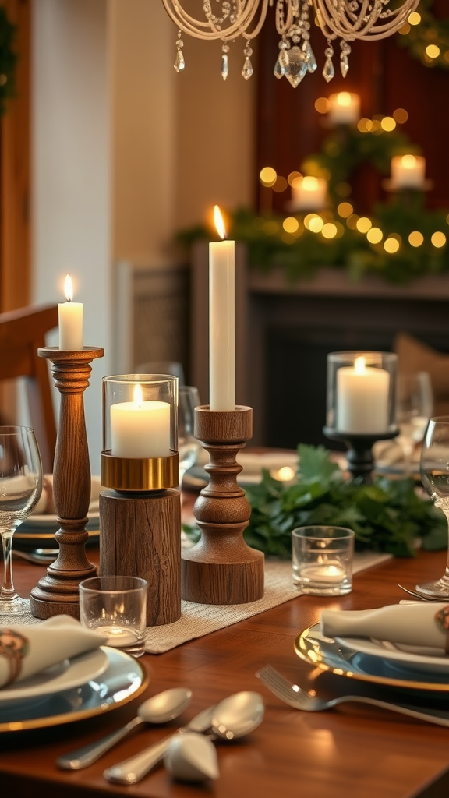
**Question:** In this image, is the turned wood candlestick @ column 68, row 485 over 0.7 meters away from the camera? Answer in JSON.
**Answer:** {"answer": true}

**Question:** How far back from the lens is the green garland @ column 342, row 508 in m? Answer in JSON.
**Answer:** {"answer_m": 2.05}

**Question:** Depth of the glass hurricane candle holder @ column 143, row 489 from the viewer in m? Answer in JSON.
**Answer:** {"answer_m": 1.72}

